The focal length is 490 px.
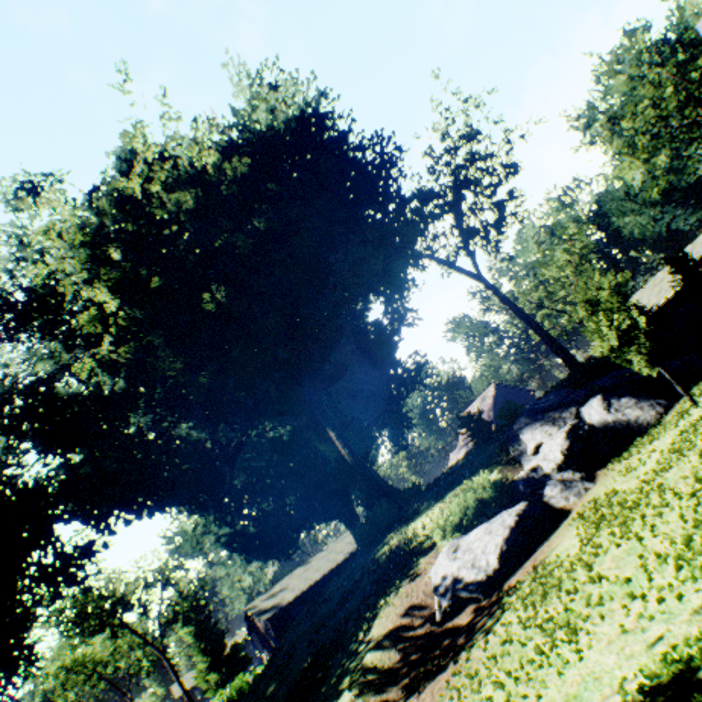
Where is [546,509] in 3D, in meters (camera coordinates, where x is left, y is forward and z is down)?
(-5.81, 14.13, 4.67)

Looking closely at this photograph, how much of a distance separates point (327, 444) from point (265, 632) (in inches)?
1136

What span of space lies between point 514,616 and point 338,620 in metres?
10.1

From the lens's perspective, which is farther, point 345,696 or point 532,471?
point 532,471

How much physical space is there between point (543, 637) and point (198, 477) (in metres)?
27.3

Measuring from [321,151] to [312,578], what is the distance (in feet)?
131

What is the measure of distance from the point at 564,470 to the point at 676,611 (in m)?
10.9

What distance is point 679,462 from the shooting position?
10.0 metres

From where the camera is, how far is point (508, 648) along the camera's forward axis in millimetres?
8102

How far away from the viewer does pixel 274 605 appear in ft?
156

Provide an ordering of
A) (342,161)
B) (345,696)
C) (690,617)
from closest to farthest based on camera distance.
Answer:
(690,617) → (345,696) → (342,161)

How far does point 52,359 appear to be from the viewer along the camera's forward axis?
29.3 metres

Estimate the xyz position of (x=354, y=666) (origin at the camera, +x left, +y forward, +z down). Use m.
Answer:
(-0.14, 12.51, 7.88)

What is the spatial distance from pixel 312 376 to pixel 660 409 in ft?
73.1

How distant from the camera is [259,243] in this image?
87.2 ft

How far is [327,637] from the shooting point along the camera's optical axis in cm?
1718

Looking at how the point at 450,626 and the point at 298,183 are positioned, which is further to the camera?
the point at 298,183

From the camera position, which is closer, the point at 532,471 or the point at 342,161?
the point at 532,471

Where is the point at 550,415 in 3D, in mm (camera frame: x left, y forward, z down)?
(-7683, 18138, 2437)

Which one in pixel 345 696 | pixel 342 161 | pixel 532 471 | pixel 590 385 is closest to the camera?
pixel 345 696

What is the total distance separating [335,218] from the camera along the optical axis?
30169mm

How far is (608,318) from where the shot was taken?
1422 centimetres

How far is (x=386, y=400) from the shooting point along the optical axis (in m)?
50.9
